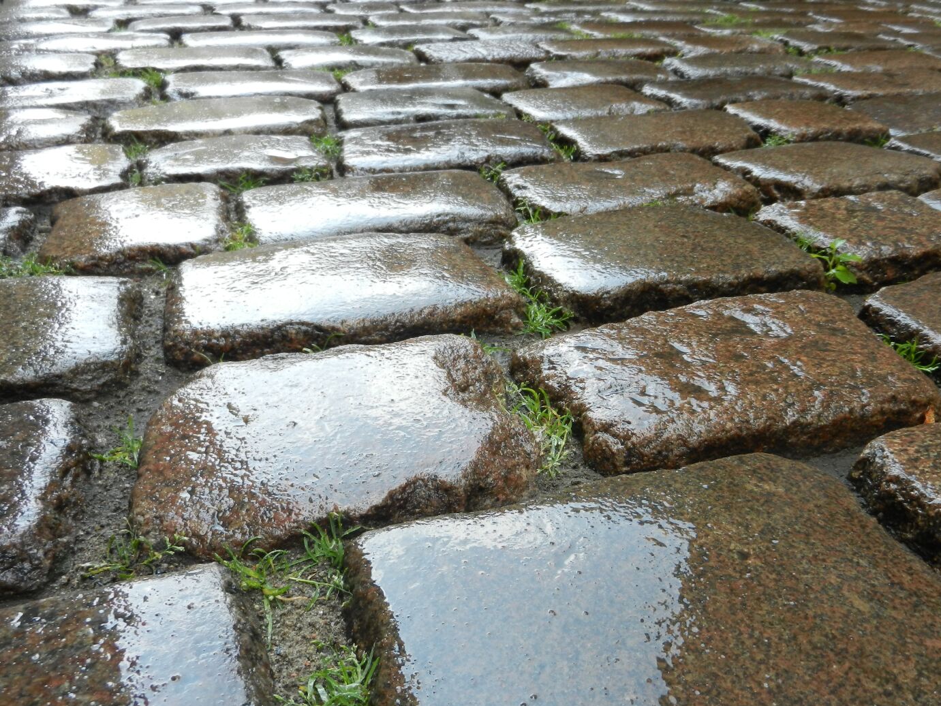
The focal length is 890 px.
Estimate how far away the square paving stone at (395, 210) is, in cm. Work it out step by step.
Edges: (241, 207), (513, 208)
Actual span ≈ 20.8 cm
Apparent span = √((513 - 241)² + (208 - 207)²) = 272 px
Depth = focal length · actual span / apparent span = 890 · 20.8 / 272 = 68.1 cm
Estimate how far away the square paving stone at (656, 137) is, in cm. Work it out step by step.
Edges: (560, 137), (755, 132)
Actual span ≈ 18.7 cm
Apparent span = √((755 - 560)² + (137 - 132)²) = 195 px
Depth = focal length · actual span / apparent span = 890 · 18.7 / 195 = 85.3 cm
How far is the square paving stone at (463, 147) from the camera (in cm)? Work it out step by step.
Edges: (341, 150), (548, 140)
Actual span ≈ 18.8 cm
Apparent span = √((548 - 341)² + (150 - 140)²) = 207 px
Depth = focal length · actual span / apparent span = 890 · 18.8 / 207 = 80.8 cm
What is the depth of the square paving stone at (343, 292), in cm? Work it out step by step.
Edges: (163, 336), (521, 298)
Actual span ≈ 22.9 cm
Apparent span = √((521 - 163)² + (336 - 298)²) = 360 px
Depth = focal length · actual span / apparent span = 890 · 22.9 / 360 = 56.6 cm
